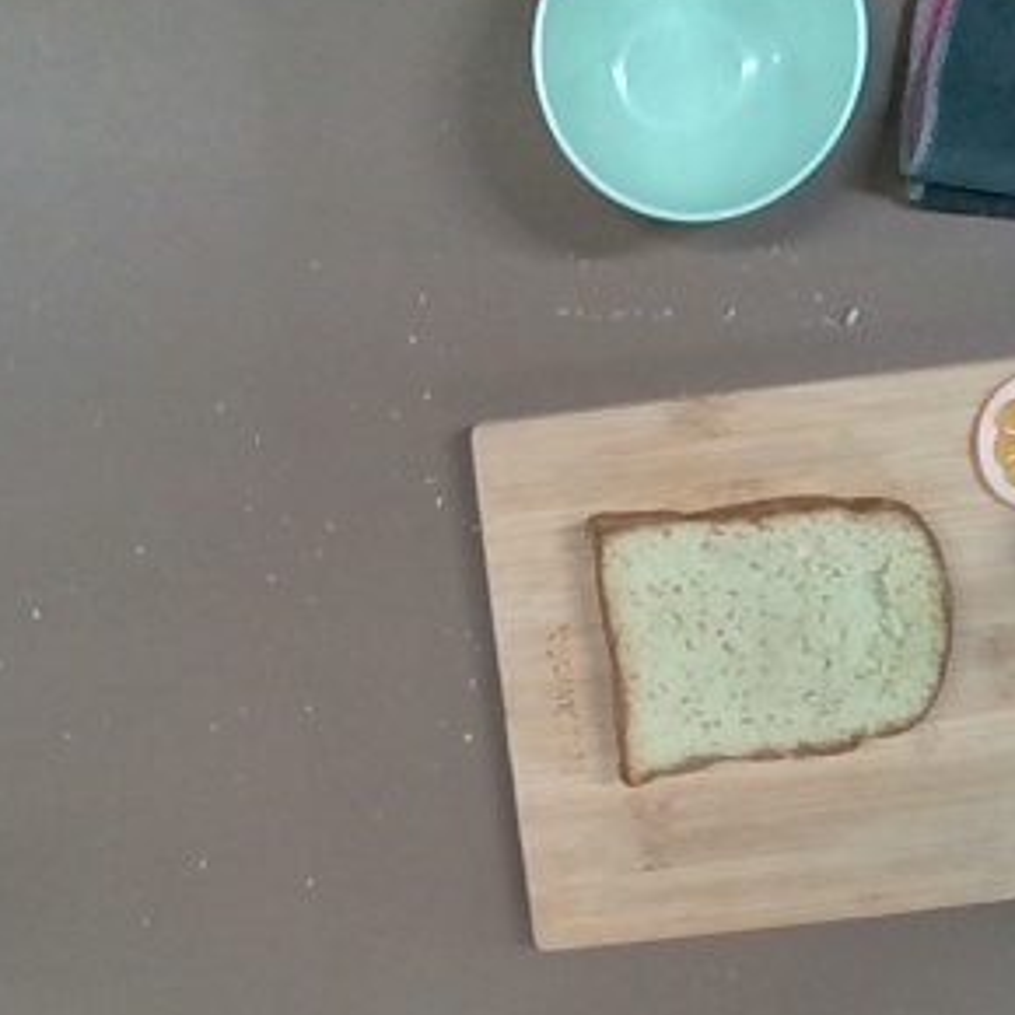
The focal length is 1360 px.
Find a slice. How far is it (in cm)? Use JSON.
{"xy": [768, 624], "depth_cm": 56.8}
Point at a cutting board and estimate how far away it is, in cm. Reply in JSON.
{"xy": [946, 813], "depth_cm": 59.3}
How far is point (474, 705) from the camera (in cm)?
60.1
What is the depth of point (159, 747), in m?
0.608
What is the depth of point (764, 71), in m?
0.523
